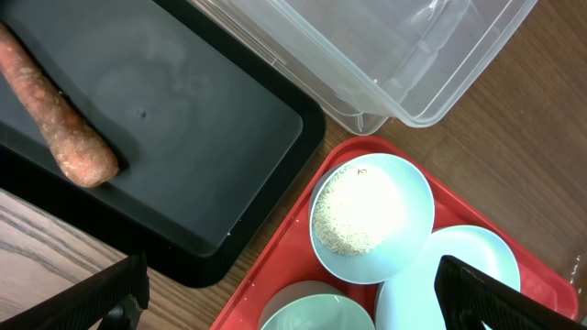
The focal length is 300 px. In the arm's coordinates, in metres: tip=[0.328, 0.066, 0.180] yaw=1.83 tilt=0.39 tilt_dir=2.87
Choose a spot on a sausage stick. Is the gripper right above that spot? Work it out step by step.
Sausage stick: at (84, 156)
Where the gripper would land: (252, 177)
Gap right in the picture ≈ -0.125 m
Gap up in the picture ≈ 0.024 m
Picture right, in the arm's axes = (cos(yaw), sin(yaw)) = (cos(1.83), sin(1.83)) = (-0.256, 0.967)
Picture up, in the arm's axes = (-sin(yaw), cos(yaw)) = (-0.967, -0.256)
Move = gap right × picture right + gap up × picture up = -0.125 × (-0.256, 0.967) + 0.024 × (-0.967, -0.256) = (0.009, -0.127) m
Goal = tip + move = (0.328, 0.066) + (0.009, -0.127) = (0.337, -0.061) m
Length of the move = √(0.009² + (-0.127)²) = 0.127 m
Lined up (within 0.02 m)? 0.127 ≥ 0.02, so no
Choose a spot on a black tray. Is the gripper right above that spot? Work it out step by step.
Black tray: at (211, 126)
Where the gripper would land: (252, 177)
Gap right in the picture ≈ -0.035 m
Gap up in the picture ≈ 0.047 m
Picture right, in the arm's axes = (cos(yaw), sin(yaw)) = (cos(1.83), sin(1.83)) = (-0.256, 0.967)
Picture up, in the arm's axes = (-sin(yaw), cos(yaw)) = (-0.967, -0.256)
Move = gap right × picture right + gap up × picture up = -0.035 × (-0.256, 0.967) + 0.047 × (-0.967, -0.256) = (-0.036, -0.046) m
Goal = tip + move = (0.328, 0.066) + (-0.036, -0.046) = (0.292, 0.020) m
Length of the move = √((-0.036)² + (-0.046)²) = 0.058 m
Lined up (within 0.02 m)? 0.058 ≥ 0.02, so no
